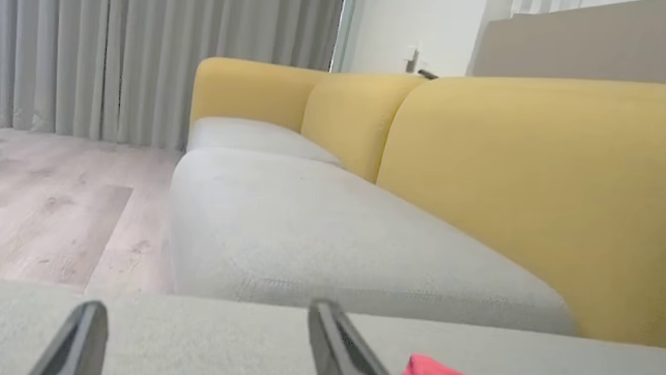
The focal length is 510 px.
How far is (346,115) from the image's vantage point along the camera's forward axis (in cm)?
222.6

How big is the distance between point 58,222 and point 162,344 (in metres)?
1.527

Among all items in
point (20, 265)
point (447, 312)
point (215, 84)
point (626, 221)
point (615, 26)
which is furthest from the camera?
point (215, 84)

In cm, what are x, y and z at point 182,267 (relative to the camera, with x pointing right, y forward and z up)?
(-27.3, 89.9, -14.4)

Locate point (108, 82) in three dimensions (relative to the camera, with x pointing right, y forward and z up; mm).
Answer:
(-1560, 3462, 764)

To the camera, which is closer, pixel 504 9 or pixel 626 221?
pixel 626 221

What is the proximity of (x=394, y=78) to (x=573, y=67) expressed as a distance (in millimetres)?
594

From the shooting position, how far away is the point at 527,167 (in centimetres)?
110.6

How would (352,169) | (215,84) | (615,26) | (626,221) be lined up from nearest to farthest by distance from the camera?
(626,221) → (615,26) → (352,169) → (215,84)

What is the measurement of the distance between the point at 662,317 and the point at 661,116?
29.5 cm

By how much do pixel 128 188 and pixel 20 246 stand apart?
96.1cm

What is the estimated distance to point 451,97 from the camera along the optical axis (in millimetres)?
1493

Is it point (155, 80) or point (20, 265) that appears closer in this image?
point (20, 265)

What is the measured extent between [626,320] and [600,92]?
1.387ft

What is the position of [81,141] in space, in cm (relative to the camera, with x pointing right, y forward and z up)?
(-170.1, 328.0, 34.8)

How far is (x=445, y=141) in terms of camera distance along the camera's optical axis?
56.46 inches

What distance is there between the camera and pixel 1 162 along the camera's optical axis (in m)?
2.273

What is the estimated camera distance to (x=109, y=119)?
3.508 meters

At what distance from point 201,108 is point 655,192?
245.7 centimetres

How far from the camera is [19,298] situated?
14.70 inches

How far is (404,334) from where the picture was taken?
47.3cm

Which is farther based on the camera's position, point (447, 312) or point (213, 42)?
point (213, 42)

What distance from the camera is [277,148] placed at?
6.311 feet
